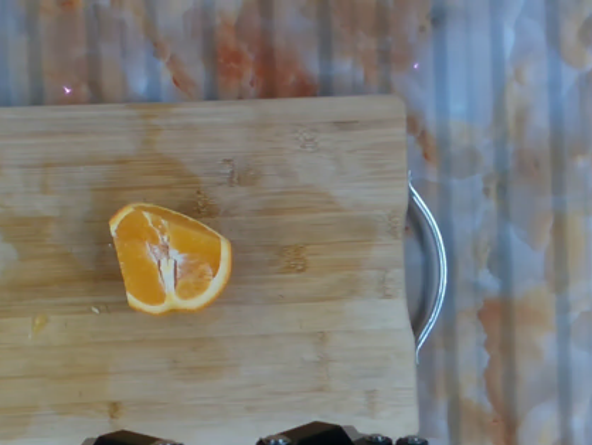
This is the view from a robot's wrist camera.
The width across the orange at (172, 250) works out to 6.8 centimeters.
Measured in 3D, the distance from the wooden cutting board at (48, 367) to the orange at (172, 250) is 11.9 centimeters.
The estimated depth of the orange at (172, 250) from the camera is 38.6 centimeters.
